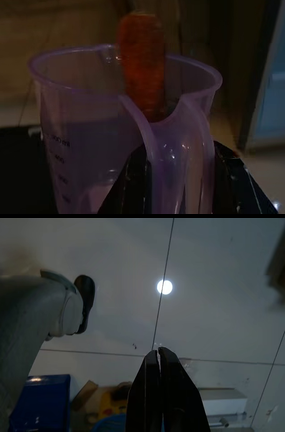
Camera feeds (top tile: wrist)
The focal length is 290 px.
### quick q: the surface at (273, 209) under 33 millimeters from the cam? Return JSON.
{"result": false}

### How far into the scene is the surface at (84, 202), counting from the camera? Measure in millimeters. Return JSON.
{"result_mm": 143}

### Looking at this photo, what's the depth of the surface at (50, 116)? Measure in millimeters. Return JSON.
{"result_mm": 129}

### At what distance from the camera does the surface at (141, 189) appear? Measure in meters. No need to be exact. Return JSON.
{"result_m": 0.08}

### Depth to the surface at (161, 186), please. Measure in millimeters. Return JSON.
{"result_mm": 94}

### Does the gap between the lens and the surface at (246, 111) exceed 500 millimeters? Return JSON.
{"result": true}

